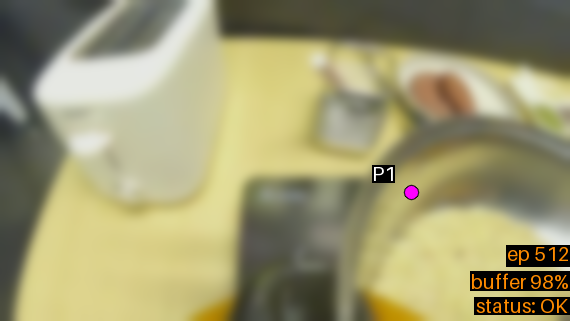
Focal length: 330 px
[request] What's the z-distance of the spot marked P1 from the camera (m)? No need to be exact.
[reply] about 0.20 m
